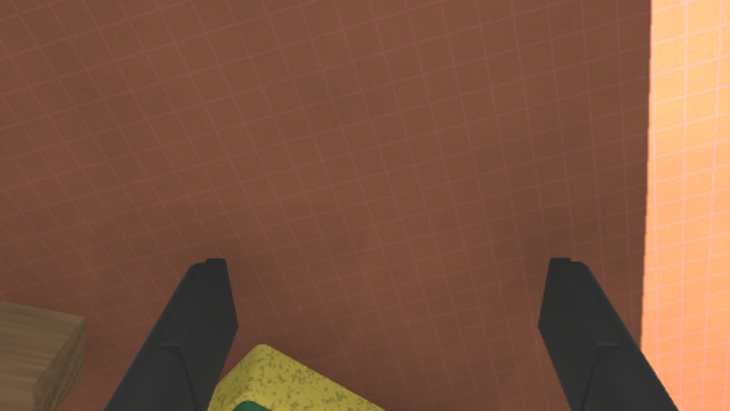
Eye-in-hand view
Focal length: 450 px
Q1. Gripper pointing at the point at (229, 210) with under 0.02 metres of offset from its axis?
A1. no

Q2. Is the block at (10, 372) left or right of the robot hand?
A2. left

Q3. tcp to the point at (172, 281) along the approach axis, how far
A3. 0.7 centimetres

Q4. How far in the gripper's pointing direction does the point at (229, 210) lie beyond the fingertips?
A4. 0.7 centimetres

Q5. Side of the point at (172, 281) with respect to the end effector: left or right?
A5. left

